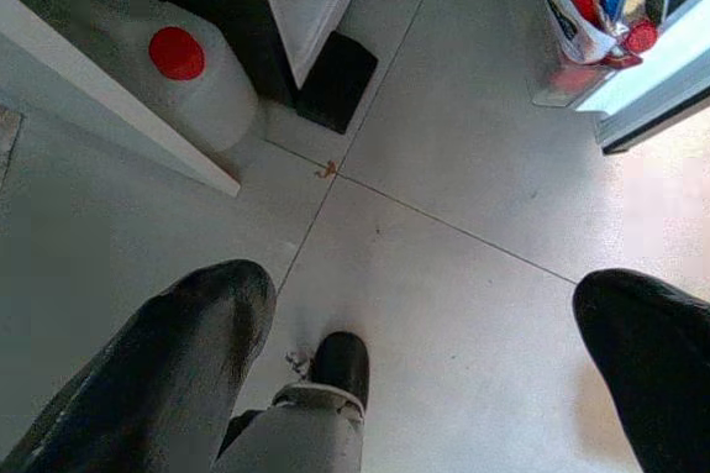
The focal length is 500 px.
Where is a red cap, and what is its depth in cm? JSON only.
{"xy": [178, 53], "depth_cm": 42.3}
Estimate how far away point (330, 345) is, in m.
0.62
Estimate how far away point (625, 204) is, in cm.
65.5
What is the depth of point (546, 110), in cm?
65.8
